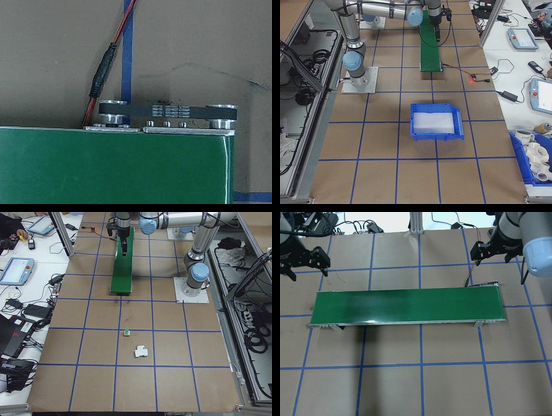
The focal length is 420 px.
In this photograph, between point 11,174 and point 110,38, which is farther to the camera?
point 110,38

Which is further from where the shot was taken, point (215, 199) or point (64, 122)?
point (64, 122)

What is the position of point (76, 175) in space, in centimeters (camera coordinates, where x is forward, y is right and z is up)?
(36.2, -5.2, -6.4)

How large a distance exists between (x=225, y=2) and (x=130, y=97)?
14.1 cm

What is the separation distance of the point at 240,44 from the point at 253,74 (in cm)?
3.4

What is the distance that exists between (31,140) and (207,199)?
162 mm

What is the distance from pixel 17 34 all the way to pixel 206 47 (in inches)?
7.71

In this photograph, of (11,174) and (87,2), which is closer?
(11,174)

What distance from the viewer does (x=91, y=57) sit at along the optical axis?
42.9 cm

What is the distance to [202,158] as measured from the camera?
36.9 centimetres

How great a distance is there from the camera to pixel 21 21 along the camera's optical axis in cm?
42.4

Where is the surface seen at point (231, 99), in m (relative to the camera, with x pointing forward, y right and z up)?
(0.440, 0.099, 0.002)

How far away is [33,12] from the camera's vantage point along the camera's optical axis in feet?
1.395

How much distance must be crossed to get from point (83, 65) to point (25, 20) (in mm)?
76

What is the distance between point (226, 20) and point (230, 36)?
1.8cm

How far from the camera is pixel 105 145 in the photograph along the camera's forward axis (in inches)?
14.33

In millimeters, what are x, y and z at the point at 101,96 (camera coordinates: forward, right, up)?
(428, -35, 6)

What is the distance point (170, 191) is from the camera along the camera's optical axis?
1.203 feet

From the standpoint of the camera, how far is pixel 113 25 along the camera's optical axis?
0.432m

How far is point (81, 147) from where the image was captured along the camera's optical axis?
36.3 centimetres

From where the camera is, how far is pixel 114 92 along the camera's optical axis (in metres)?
0.429
